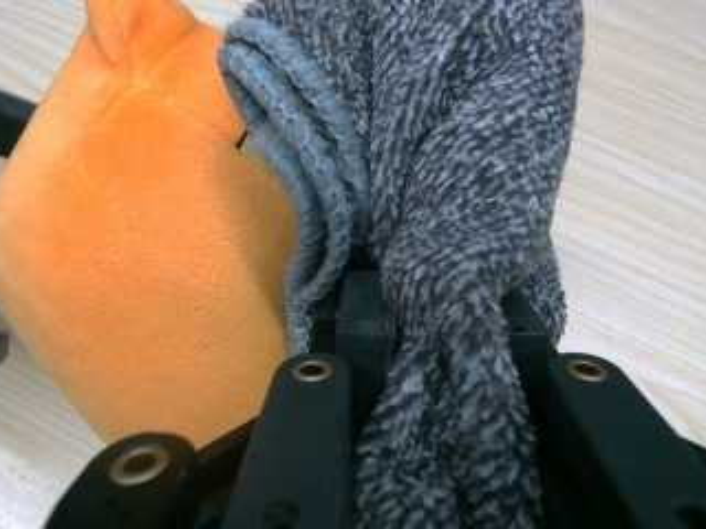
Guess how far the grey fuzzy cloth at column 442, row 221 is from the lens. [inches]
3.2

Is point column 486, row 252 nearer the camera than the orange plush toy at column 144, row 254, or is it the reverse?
point column 486, row 252

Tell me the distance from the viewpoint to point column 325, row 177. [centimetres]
9.0

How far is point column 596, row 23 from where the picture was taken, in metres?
0.291

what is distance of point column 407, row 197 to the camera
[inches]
3.4

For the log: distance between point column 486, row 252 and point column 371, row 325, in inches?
0.9

